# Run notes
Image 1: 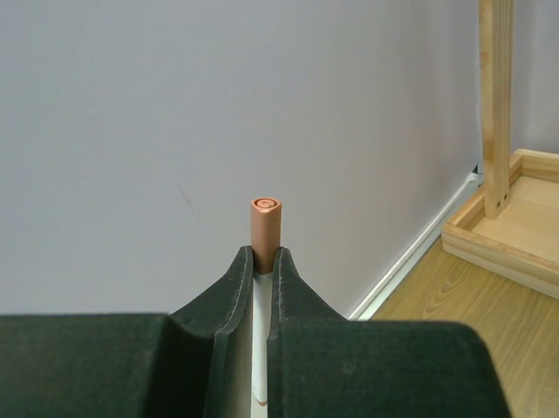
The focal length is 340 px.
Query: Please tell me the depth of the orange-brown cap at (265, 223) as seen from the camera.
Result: ~5.3 inches
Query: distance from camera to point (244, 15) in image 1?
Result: ~12.2 inches
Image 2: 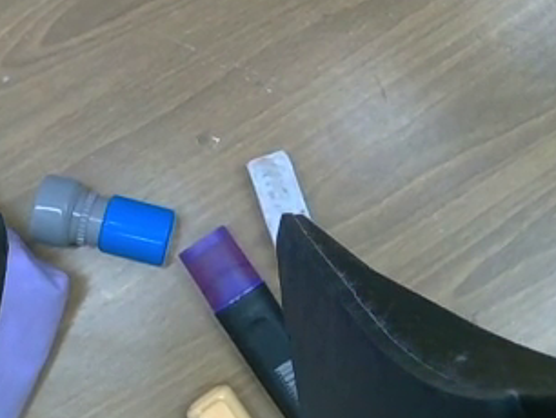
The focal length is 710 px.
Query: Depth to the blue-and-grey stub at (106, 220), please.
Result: ~12.5 inches
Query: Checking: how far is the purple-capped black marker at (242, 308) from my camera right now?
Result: ~13.0 inches
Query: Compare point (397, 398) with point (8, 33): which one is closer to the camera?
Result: point (397, 398)
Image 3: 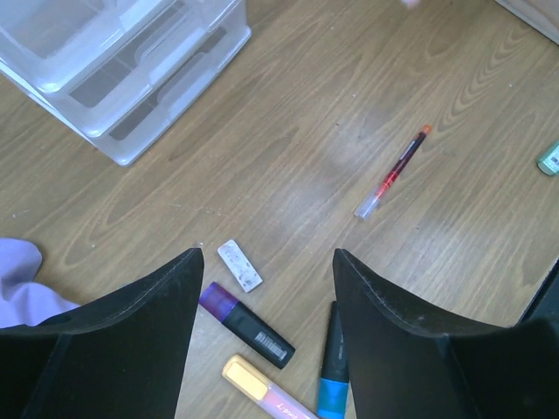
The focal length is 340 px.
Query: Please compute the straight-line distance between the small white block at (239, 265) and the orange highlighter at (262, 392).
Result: ~4.7 inches
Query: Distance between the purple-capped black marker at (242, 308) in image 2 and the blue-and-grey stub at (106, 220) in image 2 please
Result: ~2.9 inches
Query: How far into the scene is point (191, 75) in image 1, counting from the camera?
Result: ~11.7 inches
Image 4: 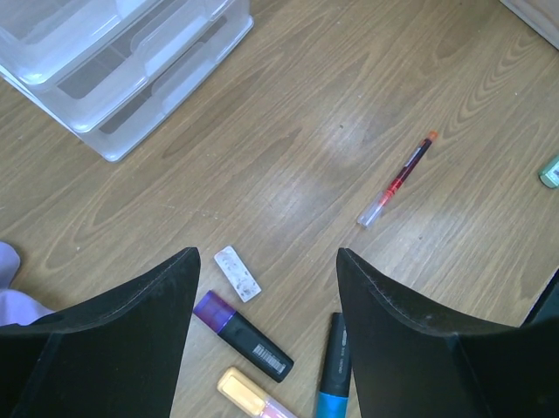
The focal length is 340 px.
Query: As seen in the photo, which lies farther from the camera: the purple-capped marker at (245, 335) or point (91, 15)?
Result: the purple-capped marker at (245, 335)
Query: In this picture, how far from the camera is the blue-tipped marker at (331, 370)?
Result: ~12.3 inches
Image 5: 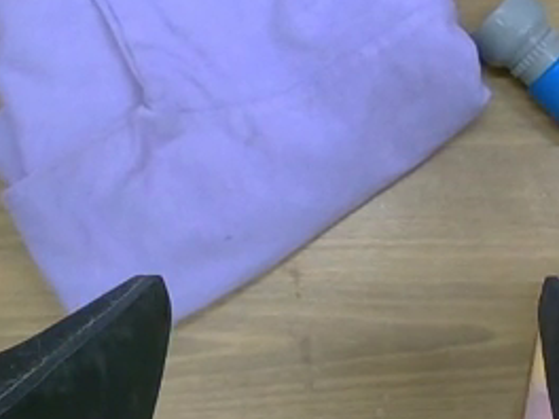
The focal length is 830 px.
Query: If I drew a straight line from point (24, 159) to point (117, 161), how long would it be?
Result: ~1.4 inches
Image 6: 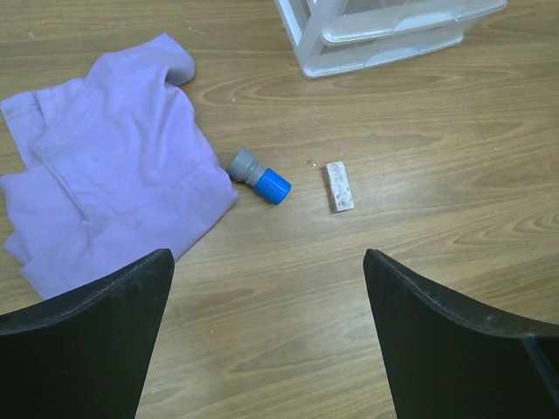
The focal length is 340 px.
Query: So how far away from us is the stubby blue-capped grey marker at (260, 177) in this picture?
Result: ~13.5 inches
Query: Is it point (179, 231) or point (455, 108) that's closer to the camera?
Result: point (179, 231)
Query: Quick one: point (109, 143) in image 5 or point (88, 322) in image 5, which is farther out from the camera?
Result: point (109, 143) in image 5
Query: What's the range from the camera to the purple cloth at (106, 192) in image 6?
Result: ~12.0 inches
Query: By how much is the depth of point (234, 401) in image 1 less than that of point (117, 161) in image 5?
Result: 10.2 inches
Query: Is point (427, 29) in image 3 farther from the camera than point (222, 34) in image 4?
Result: yes
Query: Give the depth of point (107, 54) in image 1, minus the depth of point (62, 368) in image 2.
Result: -3.2 inches
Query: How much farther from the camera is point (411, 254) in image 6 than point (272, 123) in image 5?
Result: 2.9 inches
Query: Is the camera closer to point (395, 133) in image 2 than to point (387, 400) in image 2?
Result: no
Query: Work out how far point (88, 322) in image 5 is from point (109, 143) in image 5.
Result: ~8.4 inches
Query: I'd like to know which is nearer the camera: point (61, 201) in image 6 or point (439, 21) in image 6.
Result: point (61, 201) in image 6
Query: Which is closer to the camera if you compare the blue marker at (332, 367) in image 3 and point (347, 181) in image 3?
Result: the blue marker at (332, 367) in image 3
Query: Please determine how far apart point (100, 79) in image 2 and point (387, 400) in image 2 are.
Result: ~11.9 inches
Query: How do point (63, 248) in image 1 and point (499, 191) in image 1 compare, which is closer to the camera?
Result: point (63, 248) in image 1
